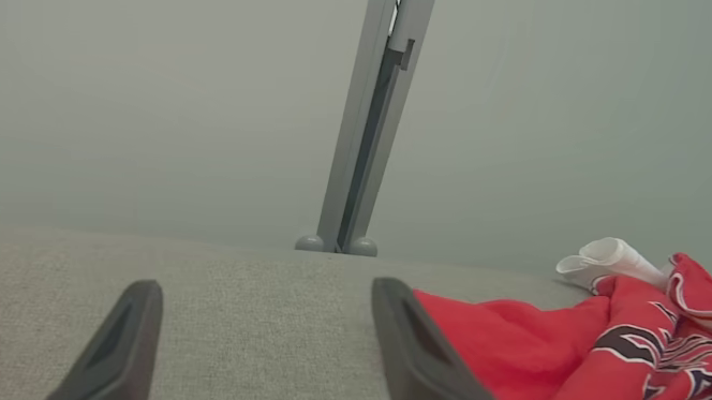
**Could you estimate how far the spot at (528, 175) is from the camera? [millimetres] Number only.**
742

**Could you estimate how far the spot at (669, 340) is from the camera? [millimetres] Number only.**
349

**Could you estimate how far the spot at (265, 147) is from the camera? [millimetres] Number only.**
654

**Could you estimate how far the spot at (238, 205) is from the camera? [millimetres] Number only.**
679

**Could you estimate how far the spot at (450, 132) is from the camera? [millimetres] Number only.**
702

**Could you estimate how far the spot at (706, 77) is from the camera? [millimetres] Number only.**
720

